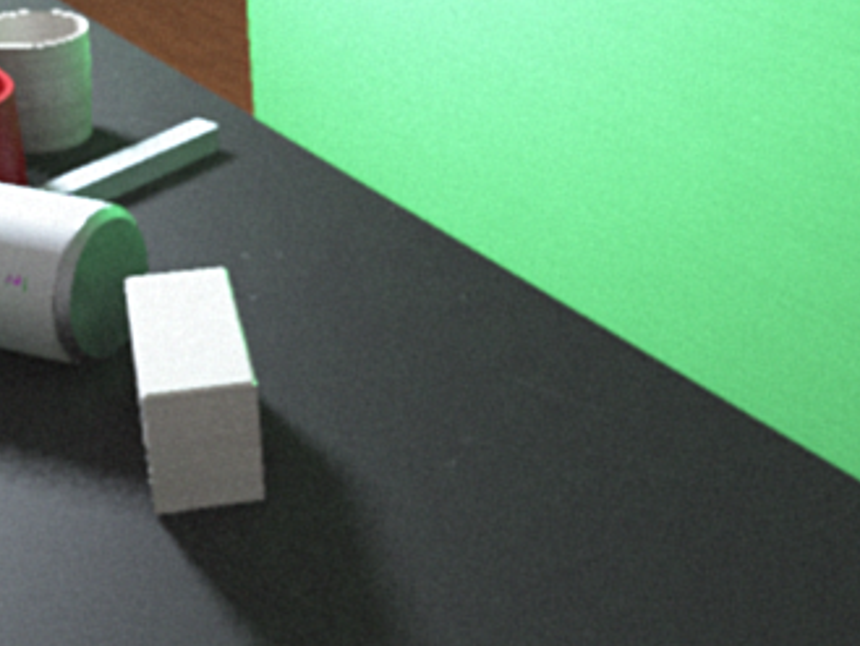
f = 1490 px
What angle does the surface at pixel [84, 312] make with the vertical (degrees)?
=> 0
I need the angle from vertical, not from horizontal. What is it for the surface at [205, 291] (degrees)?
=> 90
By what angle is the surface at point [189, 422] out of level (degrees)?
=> 90
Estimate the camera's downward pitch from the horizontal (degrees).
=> 29
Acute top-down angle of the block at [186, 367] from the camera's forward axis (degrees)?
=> 13
